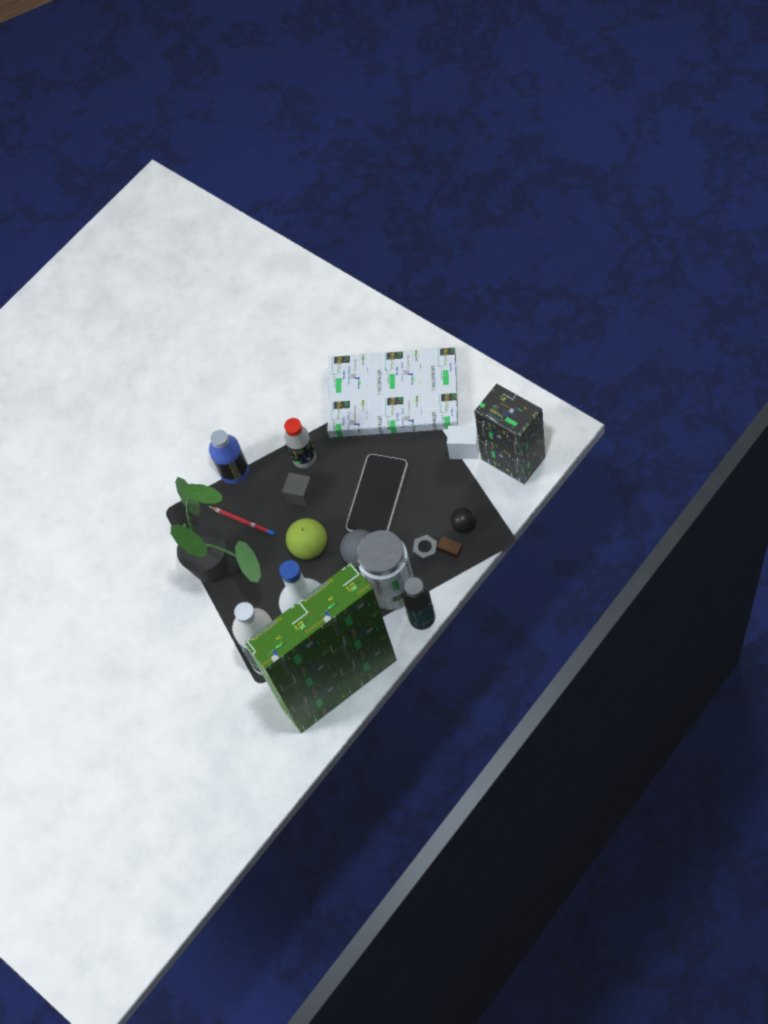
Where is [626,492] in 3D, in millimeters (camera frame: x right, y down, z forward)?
(542, -44, 3188)

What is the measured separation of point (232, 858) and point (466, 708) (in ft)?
2.869

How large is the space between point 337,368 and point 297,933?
3.696 feet

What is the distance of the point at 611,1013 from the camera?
8.832 ft

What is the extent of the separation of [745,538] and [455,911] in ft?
2.479

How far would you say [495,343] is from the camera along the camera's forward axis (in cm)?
341.5

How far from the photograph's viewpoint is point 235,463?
250.4 centimetres

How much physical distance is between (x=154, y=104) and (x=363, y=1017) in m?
2.770

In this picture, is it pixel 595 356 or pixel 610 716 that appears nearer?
pixel 610 716

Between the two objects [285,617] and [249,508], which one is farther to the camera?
[249,508]

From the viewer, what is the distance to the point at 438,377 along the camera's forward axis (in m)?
2.578

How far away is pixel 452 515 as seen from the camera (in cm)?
243.4

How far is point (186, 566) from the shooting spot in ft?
7.895

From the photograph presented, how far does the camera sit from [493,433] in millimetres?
2392

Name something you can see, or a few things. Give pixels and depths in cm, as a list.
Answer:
- nut (421, 543): 244.2 cm
- ball (463, 519): 242.0 cm

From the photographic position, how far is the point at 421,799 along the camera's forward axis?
9.606ft

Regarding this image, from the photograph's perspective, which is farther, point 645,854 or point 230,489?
point 645,854

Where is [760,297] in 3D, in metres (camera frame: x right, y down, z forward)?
(0.892, -0.508, 3.378)
